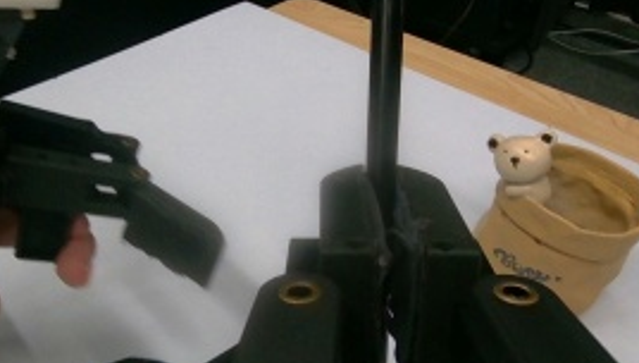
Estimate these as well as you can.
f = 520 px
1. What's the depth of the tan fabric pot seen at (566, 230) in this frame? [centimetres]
It's roughly 25.5 cm from the lens.
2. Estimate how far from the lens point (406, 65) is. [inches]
Maybe 22.2 in.
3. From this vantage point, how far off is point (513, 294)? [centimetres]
7.2 cm.
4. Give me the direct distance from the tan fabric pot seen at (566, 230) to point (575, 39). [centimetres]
Around 192.7 cm, point to point.
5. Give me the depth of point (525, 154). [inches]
About 10.1 in from the camera.
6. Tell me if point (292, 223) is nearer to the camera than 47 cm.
Yep
